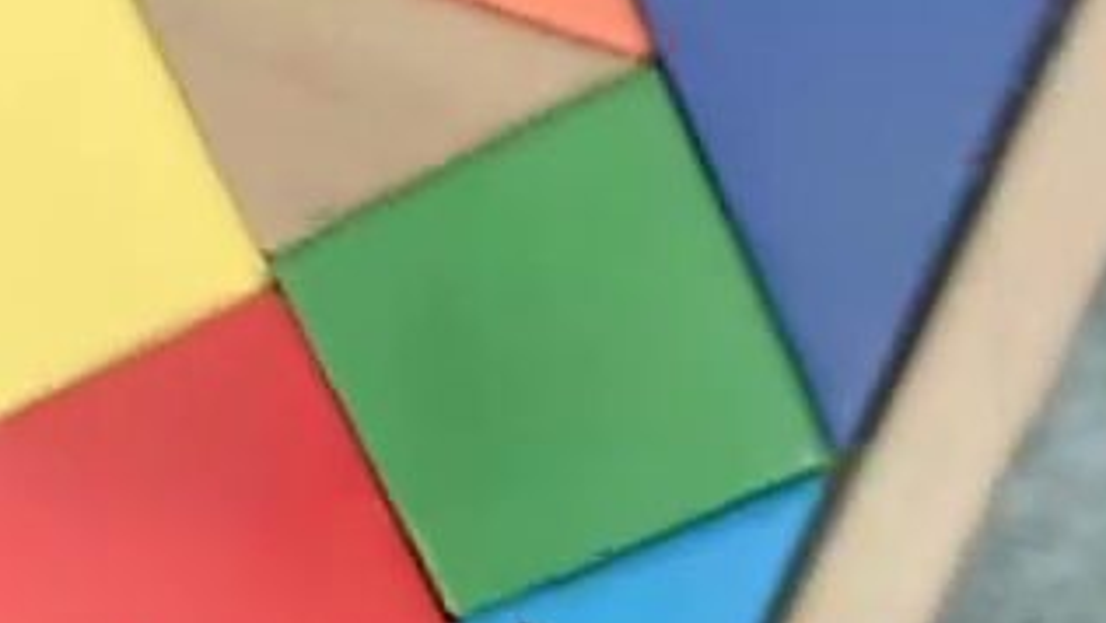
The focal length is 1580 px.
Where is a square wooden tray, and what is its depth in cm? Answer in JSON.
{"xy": [992, 295], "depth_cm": 13.4}
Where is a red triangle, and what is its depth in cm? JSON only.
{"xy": [159, 568], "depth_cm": 15.4}
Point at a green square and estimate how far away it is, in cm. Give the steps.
Position in the image: (565, 330)
Edges: (461, 159), (639, 543)
Span in the image = √((639 - 461)² + (543 - 159)²) = 423 px
Real span ≈ 3.8 cm
Distance = focal length × real span / span in the image = 1580 × 3.8 / 423 = 14.2 cm
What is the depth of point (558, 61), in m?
0.134
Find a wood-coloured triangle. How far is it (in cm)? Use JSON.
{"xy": [334, 61], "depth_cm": 13.7}
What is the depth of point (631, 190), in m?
0.136
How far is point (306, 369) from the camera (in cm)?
14.6
